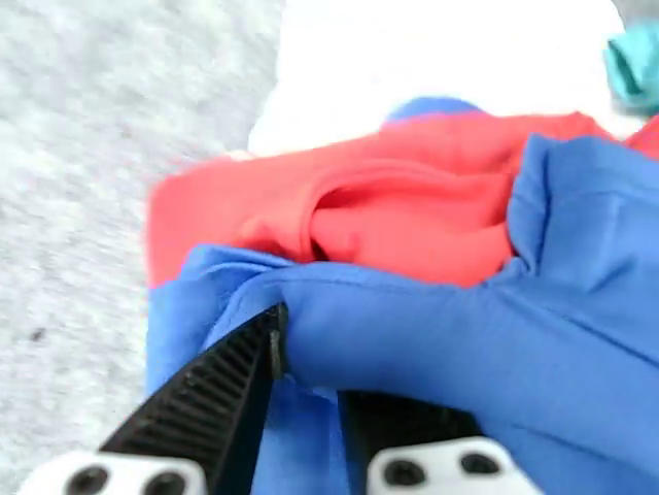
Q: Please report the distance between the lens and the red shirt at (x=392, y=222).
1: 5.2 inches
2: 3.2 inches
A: 1
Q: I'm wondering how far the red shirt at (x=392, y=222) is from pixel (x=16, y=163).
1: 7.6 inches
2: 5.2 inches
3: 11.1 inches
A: 2
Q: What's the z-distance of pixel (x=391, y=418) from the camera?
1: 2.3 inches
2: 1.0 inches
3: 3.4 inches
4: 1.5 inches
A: 3
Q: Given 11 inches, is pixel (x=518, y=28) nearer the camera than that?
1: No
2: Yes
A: 2
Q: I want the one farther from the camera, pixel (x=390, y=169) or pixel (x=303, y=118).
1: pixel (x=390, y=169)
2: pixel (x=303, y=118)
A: 2
